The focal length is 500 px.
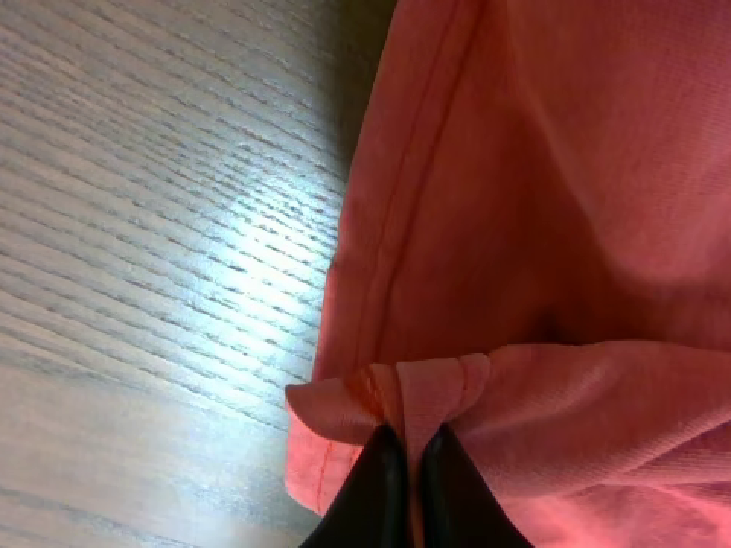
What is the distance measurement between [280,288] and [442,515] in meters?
0.10

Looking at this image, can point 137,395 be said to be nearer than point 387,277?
No

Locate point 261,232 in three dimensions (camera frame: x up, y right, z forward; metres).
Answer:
(0.012, -0.029, 0.142)

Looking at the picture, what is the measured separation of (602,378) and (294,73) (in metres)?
0.11

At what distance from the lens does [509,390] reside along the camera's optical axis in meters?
0.12

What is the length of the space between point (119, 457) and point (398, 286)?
12.3 cm

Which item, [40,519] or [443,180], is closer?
[443,180]

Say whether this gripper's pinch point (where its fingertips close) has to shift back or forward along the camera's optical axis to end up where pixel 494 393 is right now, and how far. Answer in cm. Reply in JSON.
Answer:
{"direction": "forward", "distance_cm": 1.9}

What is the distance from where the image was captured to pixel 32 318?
156 millimetres

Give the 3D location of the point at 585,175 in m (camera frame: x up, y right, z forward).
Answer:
(0.023, 0.050, 0.109)

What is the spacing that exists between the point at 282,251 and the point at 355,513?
93mm

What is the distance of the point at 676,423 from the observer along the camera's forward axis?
119 millimetres

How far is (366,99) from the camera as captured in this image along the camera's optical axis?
12.5 centimetres

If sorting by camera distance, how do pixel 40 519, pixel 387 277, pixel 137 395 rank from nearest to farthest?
pixel 387 277
pixel 137 395
pixel 40 519

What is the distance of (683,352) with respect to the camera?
124 mm

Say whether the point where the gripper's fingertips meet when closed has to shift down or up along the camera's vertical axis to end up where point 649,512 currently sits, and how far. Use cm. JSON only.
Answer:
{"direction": "down", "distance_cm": 4.0}

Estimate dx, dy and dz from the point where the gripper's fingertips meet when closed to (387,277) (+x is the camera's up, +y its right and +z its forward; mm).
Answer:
(33, -3, 32)

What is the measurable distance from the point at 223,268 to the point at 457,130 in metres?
0.08

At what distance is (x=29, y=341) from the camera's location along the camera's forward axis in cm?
15.9

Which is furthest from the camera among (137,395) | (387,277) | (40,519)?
(40,519)

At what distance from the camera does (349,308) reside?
5.00 inches

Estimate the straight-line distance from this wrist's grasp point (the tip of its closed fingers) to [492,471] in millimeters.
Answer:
32

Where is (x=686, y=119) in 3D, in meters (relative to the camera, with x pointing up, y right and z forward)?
(0.033, 0.069, 0.099)

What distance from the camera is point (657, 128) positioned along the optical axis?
0.10 meters

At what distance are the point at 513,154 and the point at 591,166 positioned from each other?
18mm

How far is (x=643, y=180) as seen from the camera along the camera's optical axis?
106 mm

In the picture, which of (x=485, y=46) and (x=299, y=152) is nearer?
(x=485, y=46)
